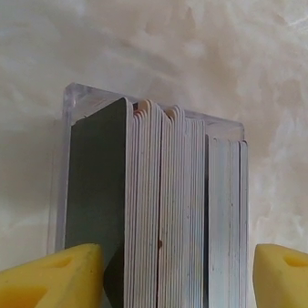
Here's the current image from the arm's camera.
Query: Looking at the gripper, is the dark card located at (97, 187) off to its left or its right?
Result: Hmm, left.
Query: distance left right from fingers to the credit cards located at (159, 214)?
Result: Best guess: 0.6 centimeters left.
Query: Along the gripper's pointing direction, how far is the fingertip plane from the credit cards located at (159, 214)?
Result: Still 1.4 centimeters.
